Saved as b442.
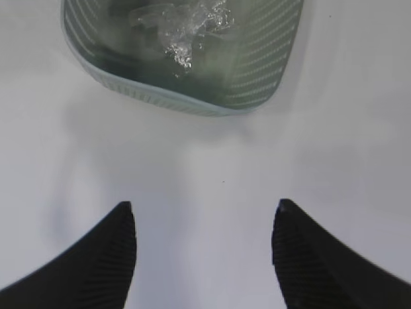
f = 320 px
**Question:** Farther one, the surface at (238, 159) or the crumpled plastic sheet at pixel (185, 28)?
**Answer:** The surface at (238, 159).

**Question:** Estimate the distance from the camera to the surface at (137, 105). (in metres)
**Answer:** 0.289 meters.

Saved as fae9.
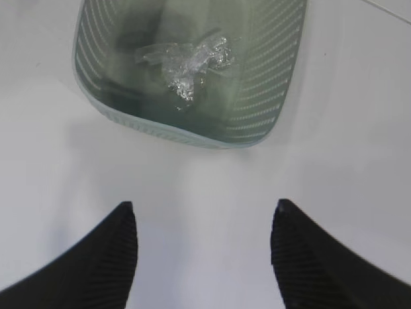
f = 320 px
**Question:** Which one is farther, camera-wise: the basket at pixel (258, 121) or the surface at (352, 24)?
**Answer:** The surface at (352, 24).

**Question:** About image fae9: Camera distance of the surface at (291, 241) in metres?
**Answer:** 0.099 meters.

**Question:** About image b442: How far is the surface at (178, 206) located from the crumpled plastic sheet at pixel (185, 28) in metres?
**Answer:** 0.152 meters.

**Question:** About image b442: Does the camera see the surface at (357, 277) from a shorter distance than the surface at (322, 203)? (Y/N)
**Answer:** Y.

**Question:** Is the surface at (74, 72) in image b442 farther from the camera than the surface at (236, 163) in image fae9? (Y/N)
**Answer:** N.

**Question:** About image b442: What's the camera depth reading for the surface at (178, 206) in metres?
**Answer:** 0.294 meters.

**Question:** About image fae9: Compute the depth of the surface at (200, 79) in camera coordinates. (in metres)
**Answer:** 0.301 meters.

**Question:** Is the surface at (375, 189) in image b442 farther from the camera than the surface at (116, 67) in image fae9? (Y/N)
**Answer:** Y.

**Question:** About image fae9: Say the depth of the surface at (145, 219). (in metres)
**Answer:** 0.292 meters.

